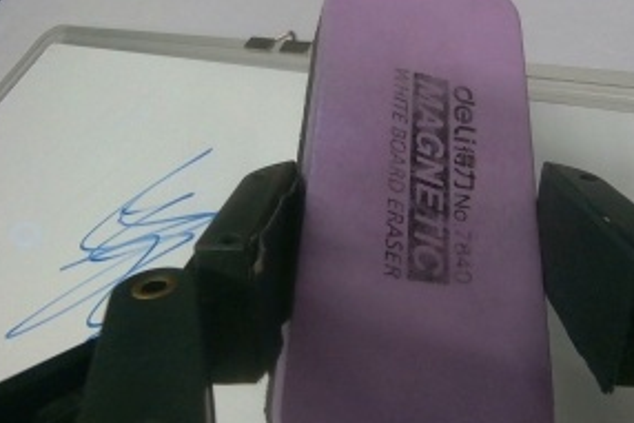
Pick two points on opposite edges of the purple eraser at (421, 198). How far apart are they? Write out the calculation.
Actual size ≈ 4.5 cm
Endpoints: (307, 198), (533, 198)
Size in pixels = 533 - 307 = 226 px
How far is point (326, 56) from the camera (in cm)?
10.1
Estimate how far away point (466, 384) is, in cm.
8.0
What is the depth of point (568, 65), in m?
0.201
